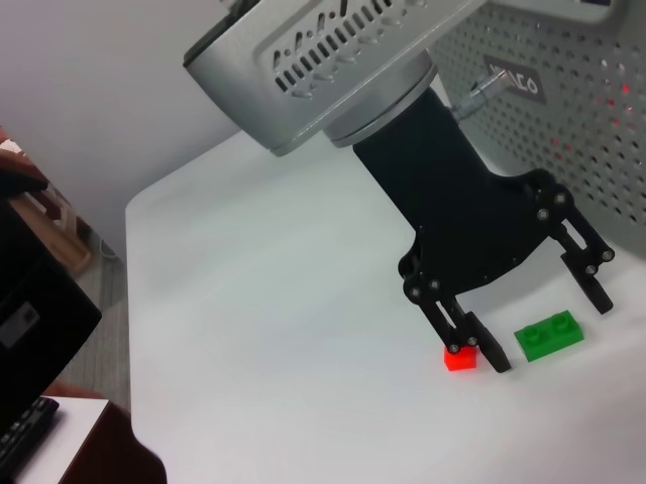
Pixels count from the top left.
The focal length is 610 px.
Query: Work out how long the green block seen at [549, 336] is.
Result: around 3.1 cm
Query: what depth is the green block seen at [549, 336] at
Result: around 32.5 cm
Query: check: width of the green block seen at [549, 336] < 3.9 cm? Reply YES or NO.
Result: YES
Query: In the actual world, the green block seen at [549, 336] is how far from the red block seen at [461, 358]?
Result: around 4.8 cm
